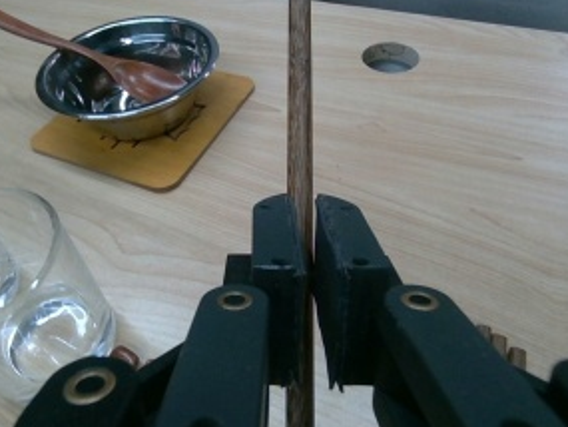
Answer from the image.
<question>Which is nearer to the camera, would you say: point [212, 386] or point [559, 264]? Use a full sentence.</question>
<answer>Between point [559, 264] and point [212, 386], the nearer to the camera turns out to be point [212, 386].</answer>
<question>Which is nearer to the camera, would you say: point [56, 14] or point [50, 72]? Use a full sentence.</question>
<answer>Between point [50, 72] and point [56, 14], the nearer to the camera turns out to be point [50, 72].</answer>
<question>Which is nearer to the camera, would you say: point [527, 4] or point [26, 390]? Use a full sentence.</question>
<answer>Between point [26, 390] and point [527, 4], the nearer to the camera turns out to be point [26, 390].</answer>
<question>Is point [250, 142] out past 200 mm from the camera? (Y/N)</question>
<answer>Y</answer>
